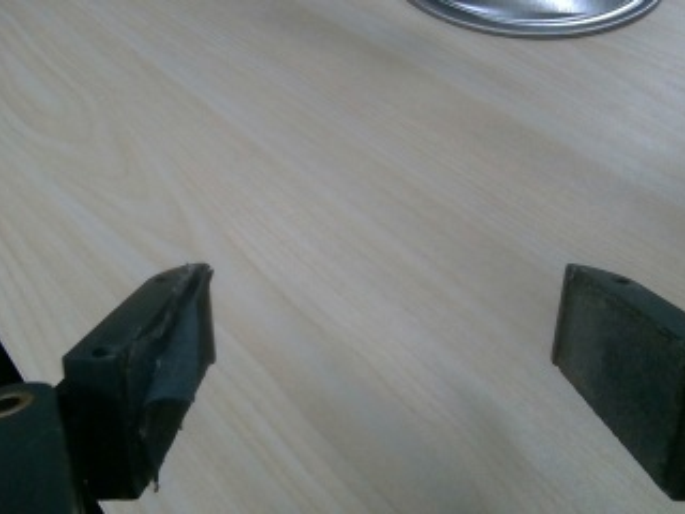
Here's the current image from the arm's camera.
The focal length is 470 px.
camera to point x=463, y=56 distance pls
=> 8.4in.
Is point x=35, y=165 further back in the scene than point x=386, y=467? (yes/no)
=> Yes.
What depth would a depth sensor at the camera report for point x=285, y=322?
=> 5.7in.
Estimate, in the real 3D scene, the distance from point x=386, y=467 to point x=35, y=165.
=> 6.9in.
Is the camera more than 5.5in away from point x=587, y=165? (yes/no)
=> Yes.
Point x=463, y=56 and point x=454, y=251: distance?
=> 4.2in.
How far away does point x=454, y=251 sit from the point where this was shot?
=> 6.2in.
